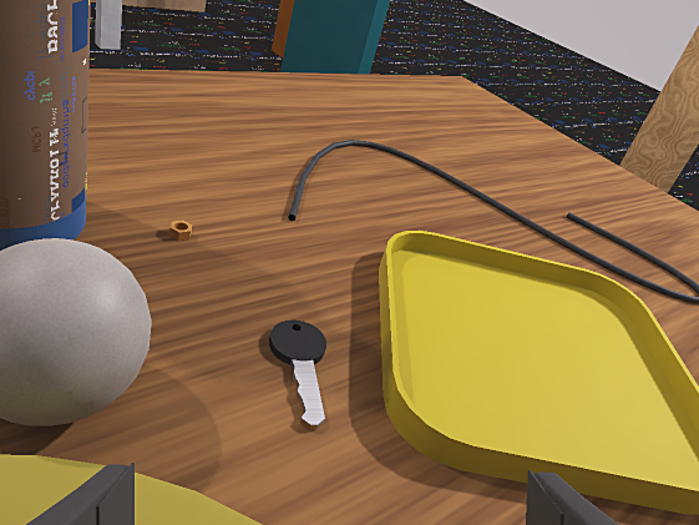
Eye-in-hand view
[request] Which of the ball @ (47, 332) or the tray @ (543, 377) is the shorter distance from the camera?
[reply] The ball
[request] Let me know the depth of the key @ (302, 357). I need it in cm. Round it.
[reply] 24 cm
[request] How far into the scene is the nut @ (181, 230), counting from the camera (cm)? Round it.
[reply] 28 cm
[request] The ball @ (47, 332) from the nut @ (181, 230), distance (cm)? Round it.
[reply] 13 cm
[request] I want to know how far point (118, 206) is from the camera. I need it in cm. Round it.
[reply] 30 cm
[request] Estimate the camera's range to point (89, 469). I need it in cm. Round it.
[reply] 16 cm
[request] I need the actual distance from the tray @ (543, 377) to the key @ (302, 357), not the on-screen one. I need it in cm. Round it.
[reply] 11 cm
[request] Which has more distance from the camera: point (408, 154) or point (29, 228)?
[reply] Point (408, 154)
